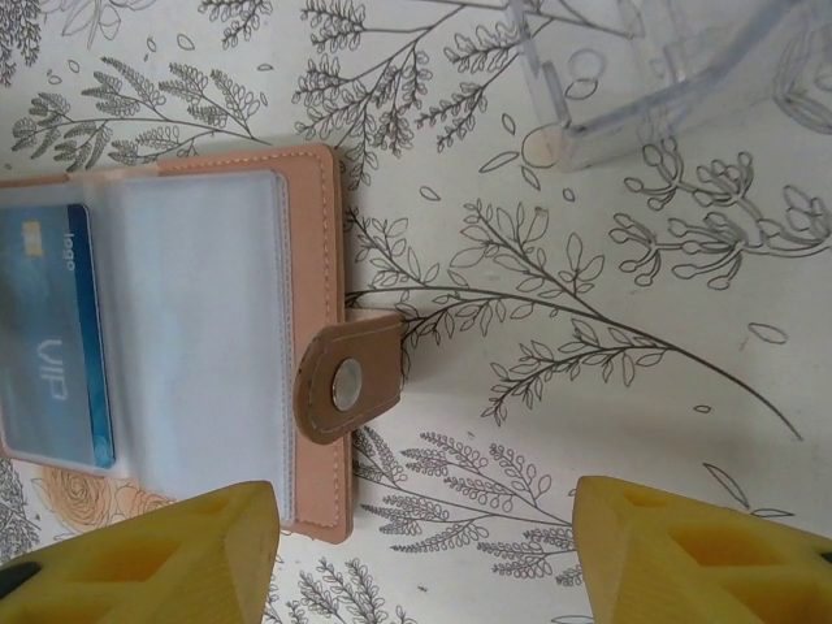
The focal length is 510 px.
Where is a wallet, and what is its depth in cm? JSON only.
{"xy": [235, 371], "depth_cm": 14.1}
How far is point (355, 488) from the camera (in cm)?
14.1
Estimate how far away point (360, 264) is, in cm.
13.1
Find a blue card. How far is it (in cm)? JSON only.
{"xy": [53, 380], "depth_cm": 17.0}
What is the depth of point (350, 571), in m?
0.15
